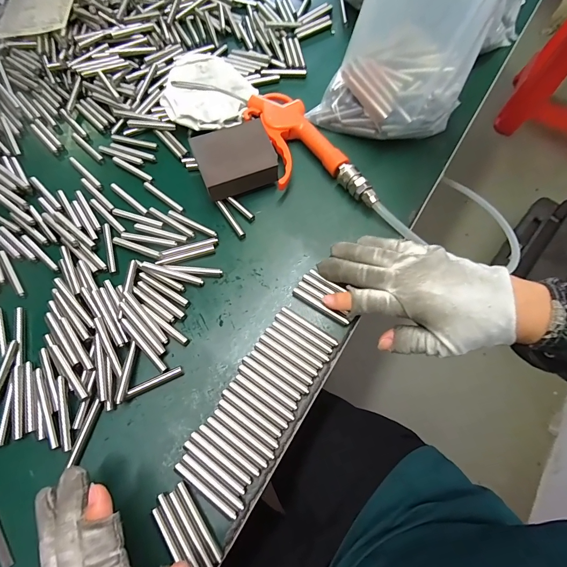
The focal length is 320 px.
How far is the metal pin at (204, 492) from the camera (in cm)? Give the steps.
Edges: (175, 465), (236, 518)
Actual size ≈ 6.0 cm
Apparent size = sqrt((236 - 175)^2 + (518 - 465)^2) = 81 px
Depth = focal length * actual size / apparent size = 320 * 6.0 / 81 = 23.7 cm
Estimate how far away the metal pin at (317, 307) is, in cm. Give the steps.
Edges: (293, 290), (348, 324)
Actual size ≈ 6.0 cm
Apparent size = sqrt((348 - 293)^2 + (324 - 290)^2) = 65 px
Depth = focal length * actual size / apparent size = 320 * 6.0 / 65 = 29.5 cm
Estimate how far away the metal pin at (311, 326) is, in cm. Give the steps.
Edges: (280, 308), (337, 345)
Actual size ≈ 6.0 cm
Apparent size = sqrt((337 - 280)^2 + (345 - 308)^2) = 68 px
Depth = focal length * actual size / apparent size = 320 * 6.0 / 68 = 28.2 cm
